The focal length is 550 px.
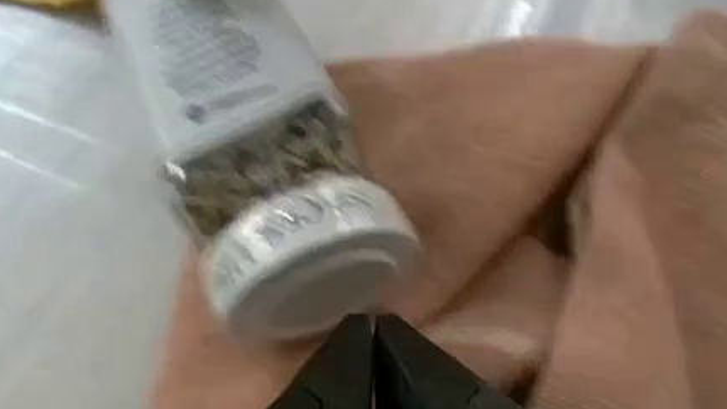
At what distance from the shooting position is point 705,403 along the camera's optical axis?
0.126m

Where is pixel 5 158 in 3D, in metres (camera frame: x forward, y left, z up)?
(0.167, 0.113, 0.015)

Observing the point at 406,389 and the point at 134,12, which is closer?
the point at 406,389

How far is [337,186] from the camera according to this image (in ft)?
0.350

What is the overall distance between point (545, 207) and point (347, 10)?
0.336 ft

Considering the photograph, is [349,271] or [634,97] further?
[634,97]

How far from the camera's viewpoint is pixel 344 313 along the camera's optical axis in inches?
4.60

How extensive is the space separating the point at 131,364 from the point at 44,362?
0.024m

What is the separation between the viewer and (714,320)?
0.441 feet

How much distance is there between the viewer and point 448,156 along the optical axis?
15.4cm

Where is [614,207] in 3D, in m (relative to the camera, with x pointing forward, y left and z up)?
(0.146, -0.064, -0.001)

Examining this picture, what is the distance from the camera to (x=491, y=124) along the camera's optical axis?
0.525ft

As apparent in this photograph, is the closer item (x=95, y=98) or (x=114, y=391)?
(x=114, y=391)

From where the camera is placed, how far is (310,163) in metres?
0.112

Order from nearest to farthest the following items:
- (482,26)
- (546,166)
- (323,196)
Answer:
(323,196) → (546,166) → (482,26)

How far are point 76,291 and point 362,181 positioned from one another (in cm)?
9.5

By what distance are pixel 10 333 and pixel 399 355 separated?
4.70 inches

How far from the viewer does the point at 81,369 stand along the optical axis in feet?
0.456

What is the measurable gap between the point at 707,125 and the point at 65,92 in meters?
0.194

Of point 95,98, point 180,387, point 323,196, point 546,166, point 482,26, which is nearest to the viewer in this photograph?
point 323,196

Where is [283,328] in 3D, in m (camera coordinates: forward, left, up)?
(0.110, 0.017, -0.026)

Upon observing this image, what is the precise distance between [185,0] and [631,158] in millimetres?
122

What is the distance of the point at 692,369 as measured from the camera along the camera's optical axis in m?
0.130
